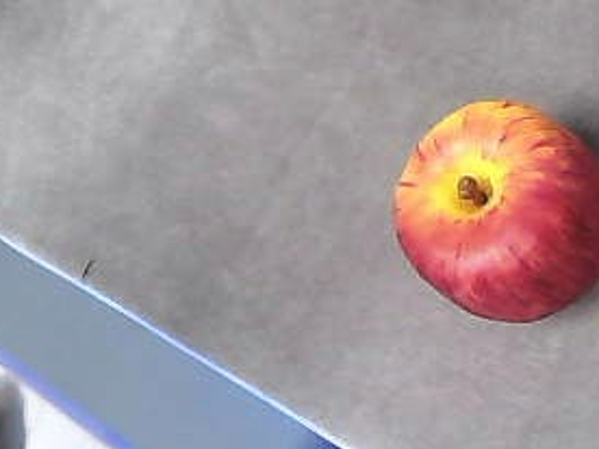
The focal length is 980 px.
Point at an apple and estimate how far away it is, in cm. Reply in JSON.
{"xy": [506, 211], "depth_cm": 29.8}
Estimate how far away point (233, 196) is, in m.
0.427
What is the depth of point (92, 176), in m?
0.466
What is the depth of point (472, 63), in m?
0.395
